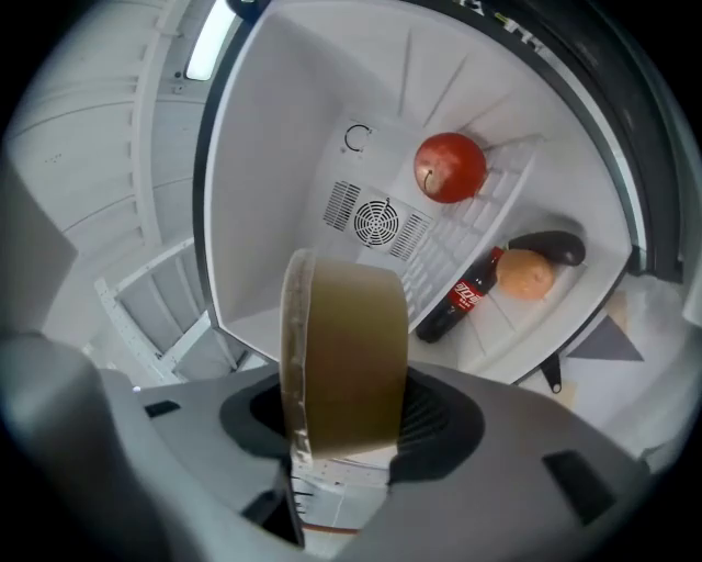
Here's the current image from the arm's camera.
Query: Guess how far the red fruit is from the lens. Report lengths in centimeters. Digits only.
Result: 13.0
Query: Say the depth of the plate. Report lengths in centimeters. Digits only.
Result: not found
Query: How far do you reckon point x=476, y=214 is from point x=395, y=234? Report lengths in centimeters. Digits only.
Result: 15.9
Query: Tell me the distance between the camera and point x=291, y=405. Report lengths in centimeters. Digits only.
Result: 6.7
